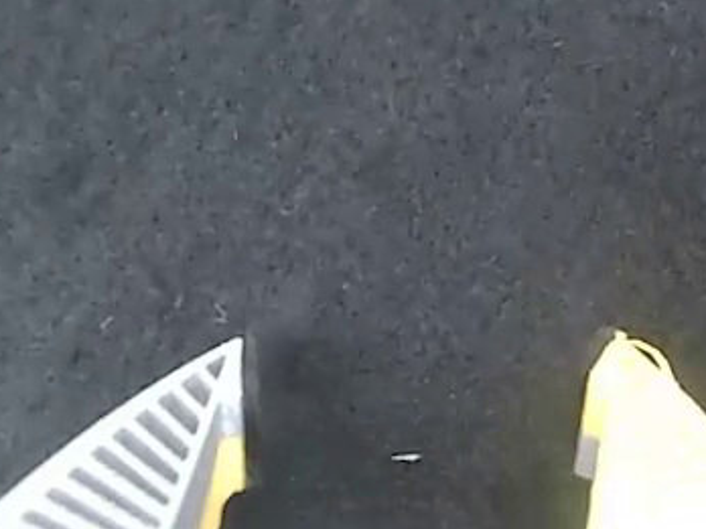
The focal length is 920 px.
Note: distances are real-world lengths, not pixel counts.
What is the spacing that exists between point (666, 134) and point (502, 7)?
0.035 m

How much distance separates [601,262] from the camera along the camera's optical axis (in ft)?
0.500

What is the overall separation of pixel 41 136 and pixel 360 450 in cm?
6.8

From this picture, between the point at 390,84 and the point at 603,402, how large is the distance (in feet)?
0.191

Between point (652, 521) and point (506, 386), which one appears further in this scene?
point (506, 386)

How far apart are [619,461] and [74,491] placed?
60mm

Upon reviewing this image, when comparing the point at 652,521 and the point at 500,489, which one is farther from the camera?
the point at 500,489

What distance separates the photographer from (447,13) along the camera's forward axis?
0.148 meters

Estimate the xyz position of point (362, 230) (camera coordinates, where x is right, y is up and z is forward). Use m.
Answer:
(0.001, 0.005, 0.144)

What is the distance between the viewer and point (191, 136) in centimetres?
13.9

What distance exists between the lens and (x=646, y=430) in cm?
11.2

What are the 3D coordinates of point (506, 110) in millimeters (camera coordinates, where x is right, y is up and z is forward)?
(25, 25, 150)

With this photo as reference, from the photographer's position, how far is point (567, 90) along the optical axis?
0.152 meters

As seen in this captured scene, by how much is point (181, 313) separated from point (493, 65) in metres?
0.064

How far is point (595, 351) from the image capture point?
0.498 ft

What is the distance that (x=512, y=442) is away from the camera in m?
0.148

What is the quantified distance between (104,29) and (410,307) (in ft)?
0.208

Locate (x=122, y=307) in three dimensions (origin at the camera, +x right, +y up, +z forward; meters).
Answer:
(-0.034, -0.006, 0.136)

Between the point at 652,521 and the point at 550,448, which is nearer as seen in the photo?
the point at 652,521

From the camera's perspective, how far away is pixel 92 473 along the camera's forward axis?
0.328 feet

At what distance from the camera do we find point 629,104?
0.154m
